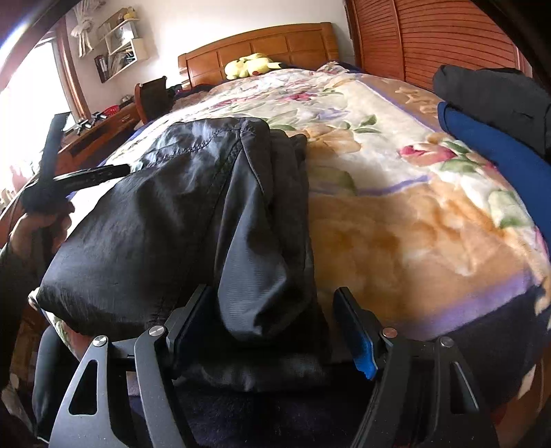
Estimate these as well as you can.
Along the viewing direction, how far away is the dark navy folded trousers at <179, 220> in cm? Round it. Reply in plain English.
Close to 14cm.
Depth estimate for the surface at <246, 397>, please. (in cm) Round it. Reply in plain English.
Depth: 9cm.
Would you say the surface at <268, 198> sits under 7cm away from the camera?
Nope.
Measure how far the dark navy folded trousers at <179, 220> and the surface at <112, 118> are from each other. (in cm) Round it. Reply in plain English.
Close to 199cm.
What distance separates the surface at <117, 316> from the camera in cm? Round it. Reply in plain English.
It's 11cm away.
